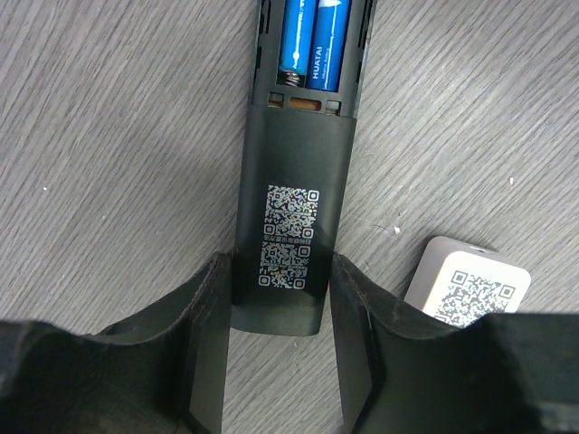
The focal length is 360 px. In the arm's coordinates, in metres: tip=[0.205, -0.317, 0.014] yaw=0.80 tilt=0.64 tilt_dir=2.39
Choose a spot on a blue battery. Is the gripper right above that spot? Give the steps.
Blue battery: at (330, 31)
Going straight down, the gripper lands at: (282, 262)
Offset right in the image ~ 0.016 m
Offset up in the image ~ 0.087 m
Image right, in the arm's axes = (cos(yaw), sin(yaw)) = (cos(0.80), sin(0.80)) = (0.697, 0.717)
Image up, in the arm's axes = (-sin(yaw), cos(yaw)) = (-0.717, 0.697)
Move = offset right * image right + offset up * image up = 0.016 * (0.697, 0.717) + 0.087 * (-0.717, 0.697) = (-0.051, 0.072) m
Goal = tip + move = (0.205, -0.317) + (-0.051, 0.072) = (0.154, -0.245) m
Distance to move = sqrt((-0.051)**2 + 0.072**2) = 0.088 m
Lined up (within 0.02 m)? 0.088 >= 0.02, so no
